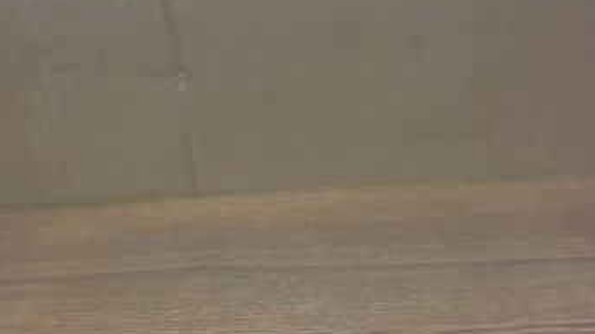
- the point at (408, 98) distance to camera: 59.9 cm
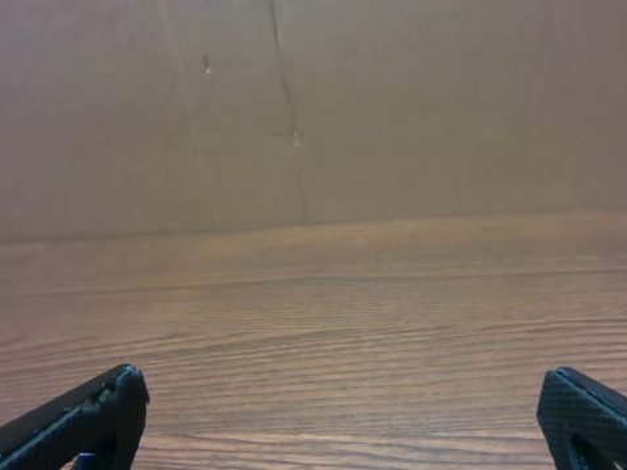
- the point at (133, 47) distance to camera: 57.3 cm
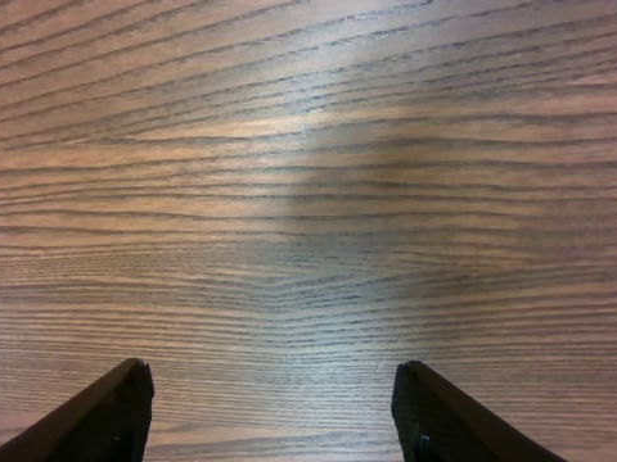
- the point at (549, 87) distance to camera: 15.9 cm
